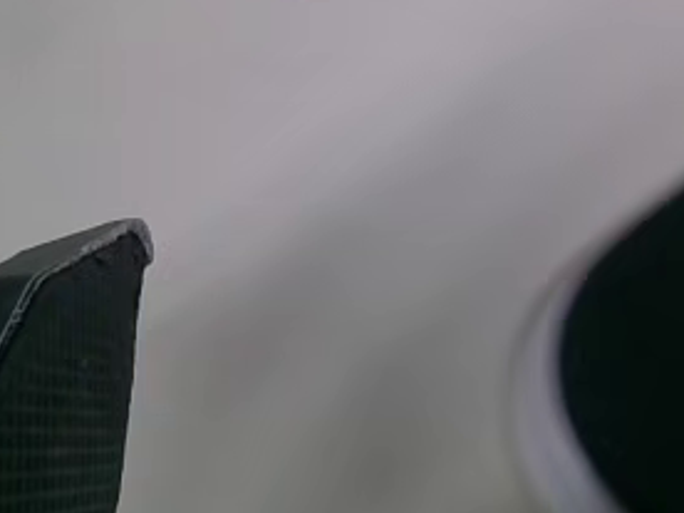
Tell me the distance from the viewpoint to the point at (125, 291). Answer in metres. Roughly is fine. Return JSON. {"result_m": 0.10}
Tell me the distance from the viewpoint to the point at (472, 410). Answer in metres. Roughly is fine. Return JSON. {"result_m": 0.18}
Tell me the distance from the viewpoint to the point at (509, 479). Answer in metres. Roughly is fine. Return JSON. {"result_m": 0.17}
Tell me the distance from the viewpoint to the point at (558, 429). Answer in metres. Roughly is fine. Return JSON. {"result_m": 0.17}
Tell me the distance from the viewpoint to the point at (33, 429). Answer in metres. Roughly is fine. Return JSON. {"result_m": 0.07}
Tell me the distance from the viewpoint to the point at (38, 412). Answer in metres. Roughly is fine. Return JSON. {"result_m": 0.08}
